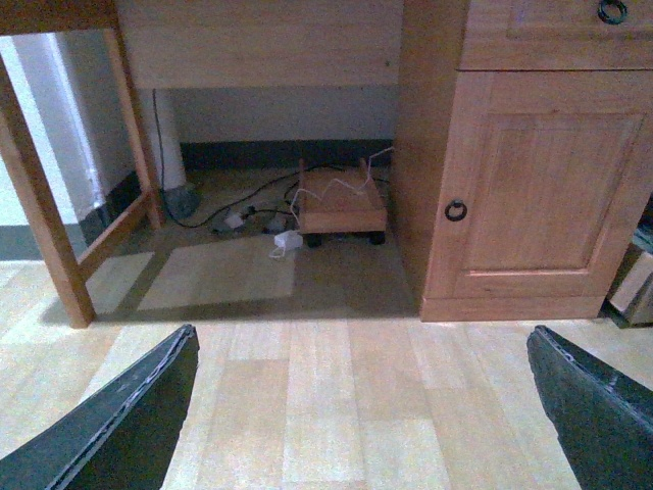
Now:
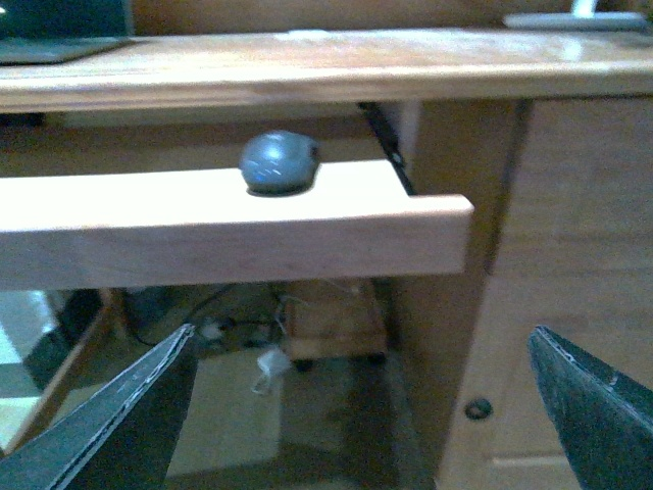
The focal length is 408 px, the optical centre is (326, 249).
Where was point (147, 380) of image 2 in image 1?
on the gripper
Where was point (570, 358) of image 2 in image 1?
on the gripper
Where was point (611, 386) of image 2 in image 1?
on the gripper
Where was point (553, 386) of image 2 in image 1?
on the gripper
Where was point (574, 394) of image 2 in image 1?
on the gripper
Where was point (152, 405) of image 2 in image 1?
on the gripper
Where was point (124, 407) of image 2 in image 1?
on the gripper
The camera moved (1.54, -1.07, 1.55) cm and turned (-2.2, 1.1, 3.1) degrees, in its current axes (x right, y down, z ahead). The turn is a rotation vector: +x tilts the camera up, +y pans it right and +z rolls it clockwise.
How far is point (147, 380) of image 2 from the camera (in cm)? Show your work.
Same point in image 1: it moves with the camera, so can't triangulate
Depth ≈ 7.8 cm
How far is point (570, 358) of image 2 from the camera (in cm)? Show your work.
Same point in image 1: it moves with the camera, so can't triangulate
Depth ≈ 8.6 cm
